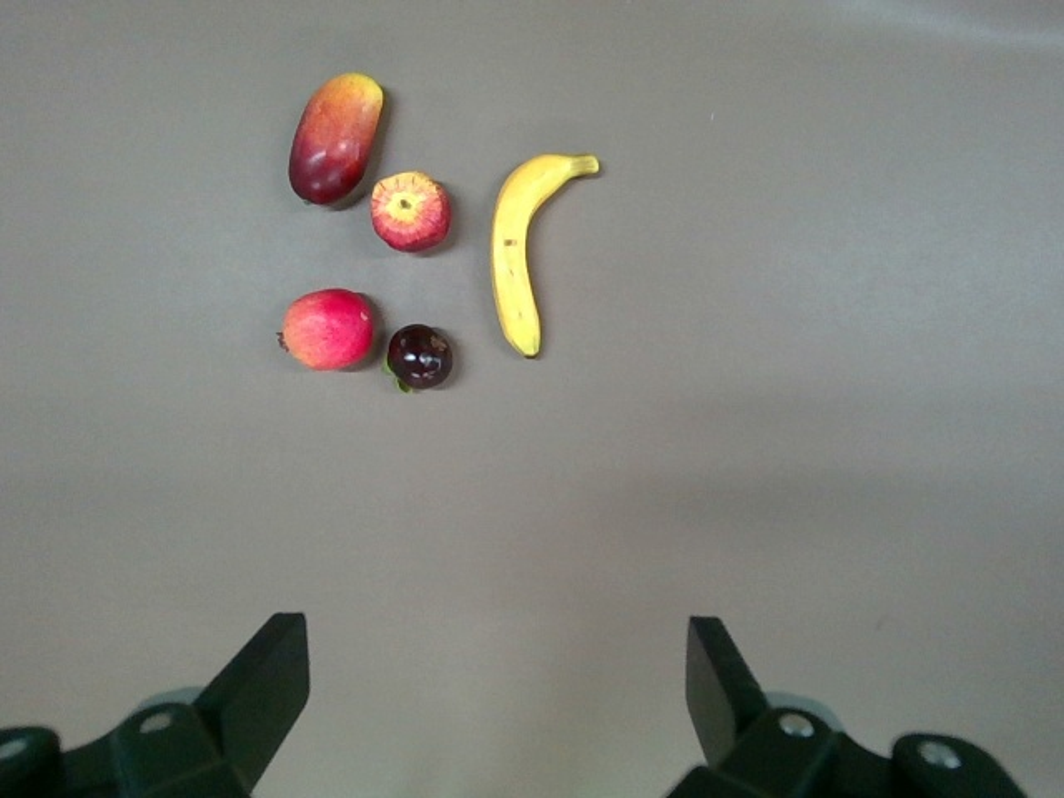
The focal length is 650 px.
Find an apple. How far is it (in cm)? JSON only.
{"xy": [408, 213], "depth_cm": 55.3}
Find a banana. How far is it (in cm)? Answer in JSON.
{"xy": [517, 255], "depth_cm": 58.1}
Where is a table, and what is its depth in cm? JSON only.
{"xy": [501, 665], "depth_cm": 67.1}
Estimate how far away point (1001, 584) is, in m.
0.644
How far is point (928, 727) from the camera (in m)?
0.666
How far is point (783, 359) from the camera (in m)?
0.621
